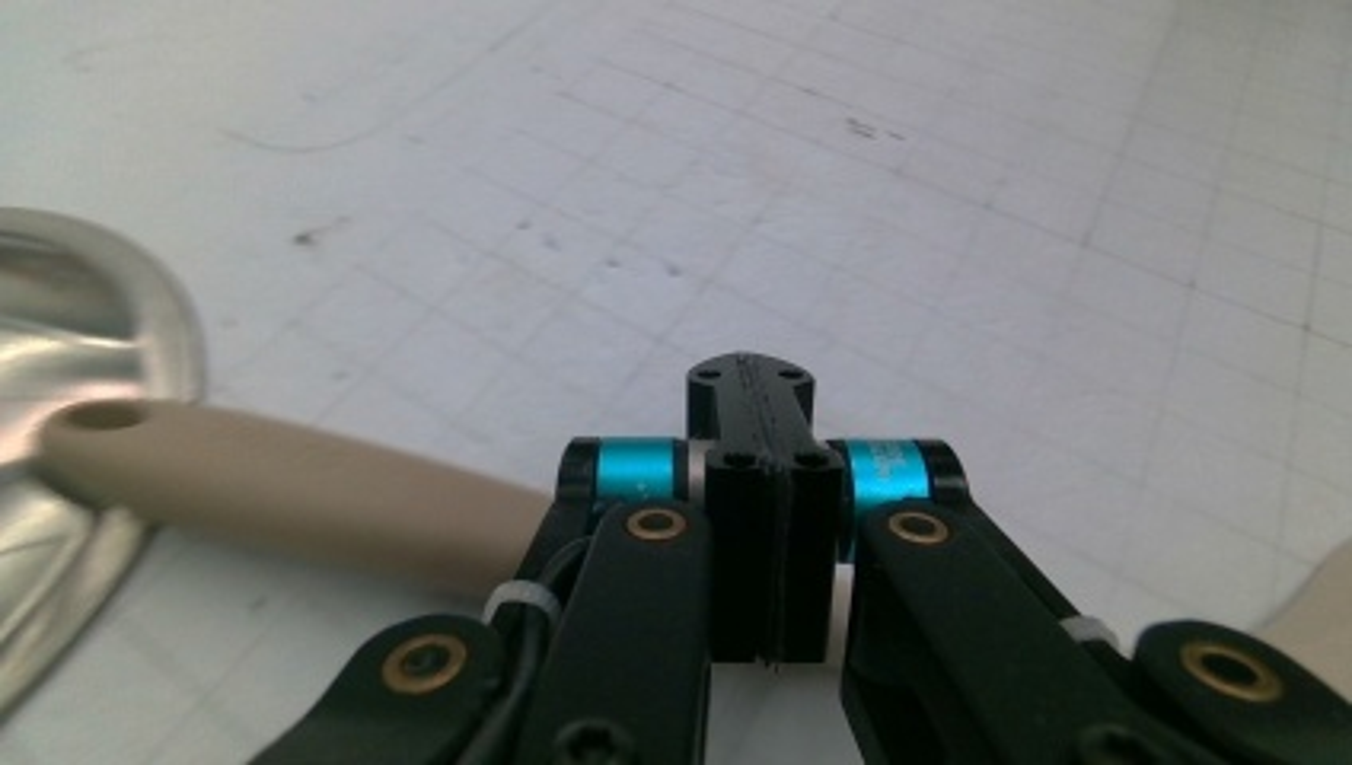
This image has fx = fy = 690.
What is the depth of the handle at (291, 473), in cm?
11.9
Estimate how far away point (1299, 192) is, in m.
0.179
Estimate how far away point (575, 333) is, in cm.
15.1
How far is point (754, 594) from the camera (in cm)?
7.4
